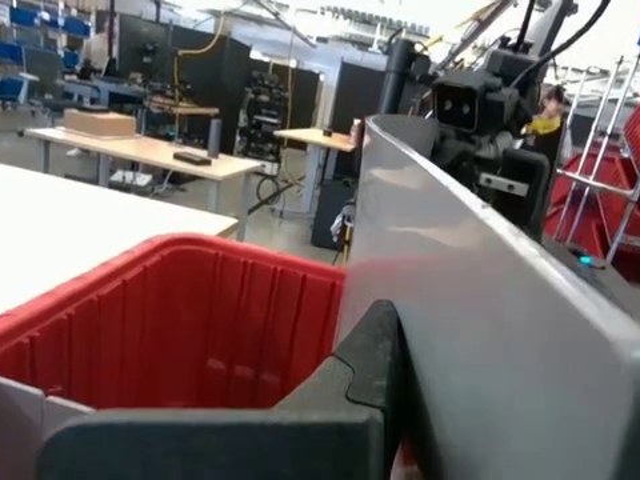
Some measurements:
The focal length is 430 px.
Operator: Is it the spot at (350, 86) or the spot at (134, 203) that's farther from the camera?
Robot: the spot at (350, 86)
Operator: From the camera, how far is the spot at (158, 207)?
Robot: approximately 1.075 metres
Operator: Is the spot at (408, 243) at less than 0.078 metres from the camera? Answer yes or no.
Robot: no
